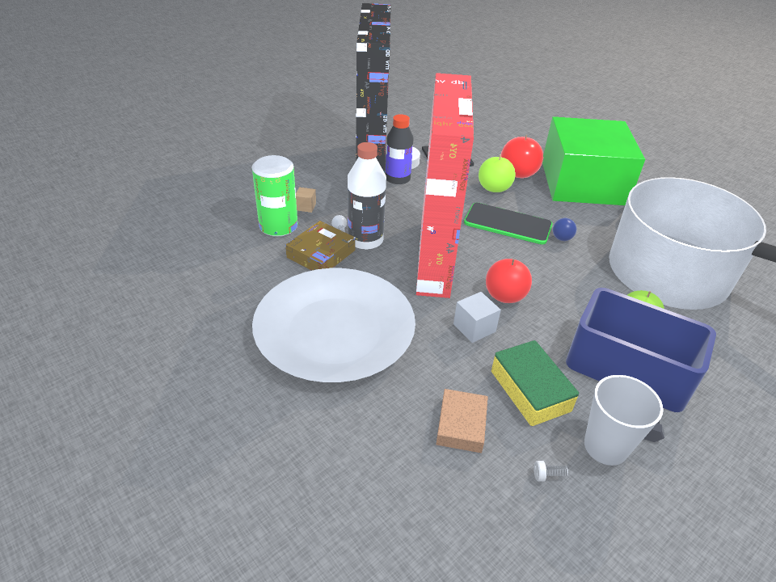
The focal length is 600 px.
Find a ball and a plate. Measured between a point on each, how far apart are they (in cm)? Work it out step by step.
Ball: at (564, 229), depth ≈ 101.9 cm
Plate: at (333, 325), depth ≈ 86.5 cm
Offset in the image plane ≈ 40.7 cm
Depth offset = 101.9 - 86.5 = 15.4 cm
Distance = √(offset in the image plane² + depth offset²) = √(40.7² + 15.4²) = 43.5 cm
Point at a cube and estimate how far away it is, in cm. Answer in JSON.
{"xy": [305, 200], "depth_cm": 106.5}
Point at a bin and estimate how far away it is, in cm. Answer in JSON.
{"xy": [647, 334], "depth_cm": 83.8}
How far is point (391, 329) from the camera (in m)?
0.855
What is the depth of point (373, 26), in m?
0.998
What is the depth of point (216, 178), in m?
1.153
